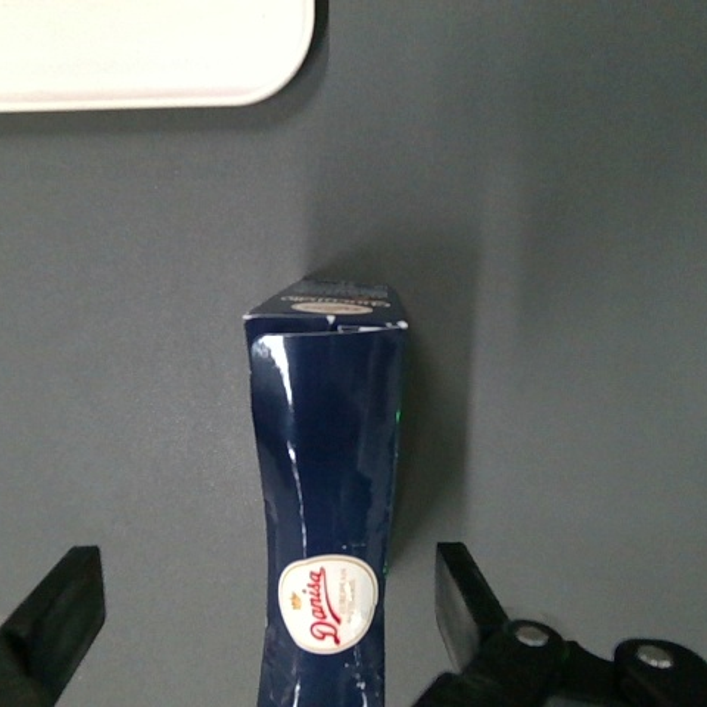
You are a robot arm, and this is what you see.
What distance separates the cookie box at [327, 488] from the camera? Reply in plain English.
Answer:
The depth at the cookie box at [327, 488] is 13.0 cm.
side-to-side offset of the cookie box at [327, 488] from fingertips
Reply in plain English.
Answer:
The horizontal offset in the image from the tool tip to the cookie box at [327, 488] is 1.7 cm to the right.
